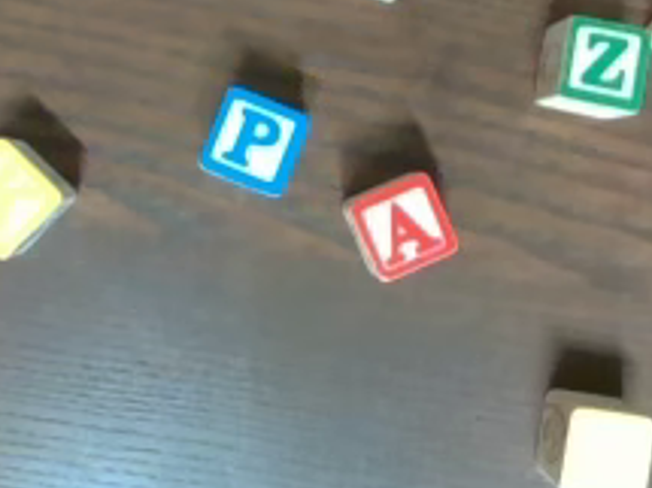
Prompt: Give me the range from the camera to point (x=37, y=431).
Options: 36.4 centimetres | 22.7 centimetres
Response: 36.4 centimetres

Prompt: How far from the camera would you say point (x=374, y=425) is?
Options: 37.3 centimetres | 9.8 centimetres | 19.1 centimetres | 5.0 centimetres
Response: 37.3 centimetres

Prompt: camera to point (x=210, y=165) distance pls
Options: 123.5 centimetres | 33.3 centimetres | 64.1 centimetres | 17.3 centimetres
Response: 33.3 centimetres

